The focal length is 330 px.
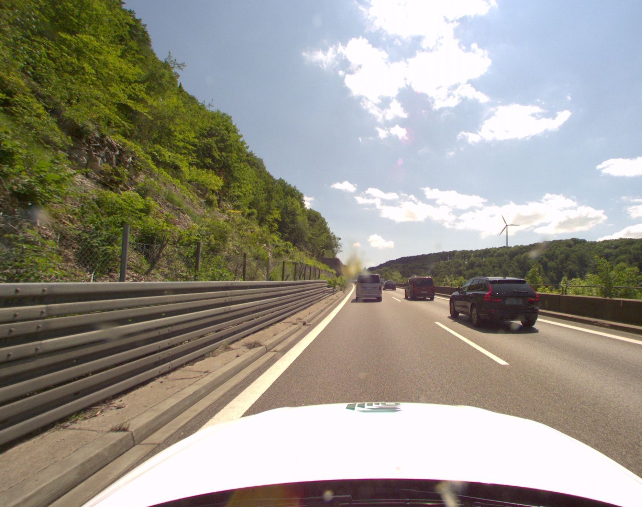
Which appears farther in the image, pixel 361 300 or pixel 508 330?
pixel 361 300

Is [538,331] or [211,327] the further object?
[538,331]

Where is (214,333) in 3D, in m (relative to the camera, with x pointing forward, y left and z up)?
(7.47, 2.20, -1.71)

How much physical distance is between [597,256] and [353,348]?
657 inches

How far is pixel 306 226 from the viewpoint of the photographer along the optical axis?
222 ft

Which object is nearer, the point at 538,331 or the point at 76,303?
the point at 76,303

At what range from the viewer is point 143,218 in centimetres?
1010

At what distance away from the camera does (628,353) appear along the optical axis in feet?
18.6

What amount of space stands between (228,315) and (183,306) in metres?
1.79

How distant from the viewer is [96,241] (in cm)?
758

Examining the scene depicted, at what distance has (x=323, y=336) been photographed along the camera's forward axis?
887 centimetres

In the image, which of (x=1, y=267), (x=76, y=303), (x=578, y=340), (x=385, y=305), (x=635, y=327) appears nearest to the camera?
(x=76, y=303)

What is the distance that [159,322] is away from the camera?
498 centimetres

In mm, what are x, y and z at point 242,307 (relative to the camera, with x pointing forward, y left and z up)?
(7867, 1717, -1237)

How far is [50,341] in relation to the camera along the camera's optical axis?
3.44 meters

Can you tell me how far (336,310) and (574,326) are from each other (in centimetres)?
1016

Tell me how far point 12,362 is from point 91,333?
790mm

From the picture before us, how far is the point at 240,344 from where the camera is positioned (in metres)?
7.48

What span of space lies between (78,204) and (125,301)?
20.2 feet

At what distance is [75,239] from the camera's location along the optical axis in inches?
303

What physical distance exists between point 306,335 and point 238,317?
6.76 feet

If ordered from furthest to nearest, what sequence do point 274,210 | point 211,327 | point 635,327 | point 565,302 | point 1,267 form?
point 274,210
point 565,302
point 635,327
point 211,327
point 1,267

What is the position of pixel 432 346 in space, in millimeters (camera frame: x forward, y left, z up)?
(7032, -2522, -2048)
